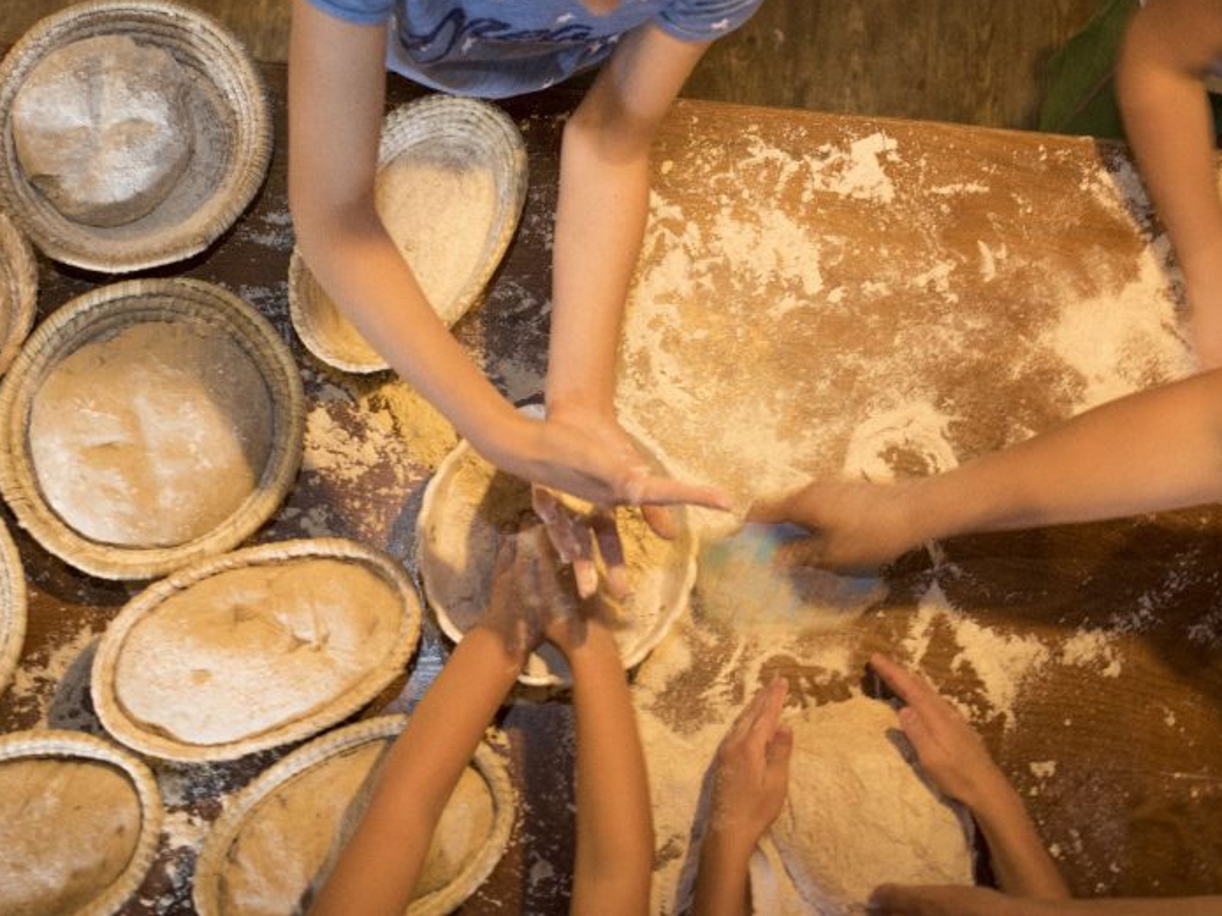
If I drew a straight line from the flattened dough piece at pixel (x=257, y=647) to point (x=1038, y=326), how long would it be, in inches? approx. 25.7 inches
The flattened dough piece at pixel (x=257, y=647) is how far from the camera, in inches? approx. 42.9 inches
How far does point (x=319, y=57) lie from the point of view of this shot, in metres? approx. 0.935 metres
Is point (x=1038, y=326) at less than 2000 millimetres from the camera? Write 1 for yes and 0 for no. 1
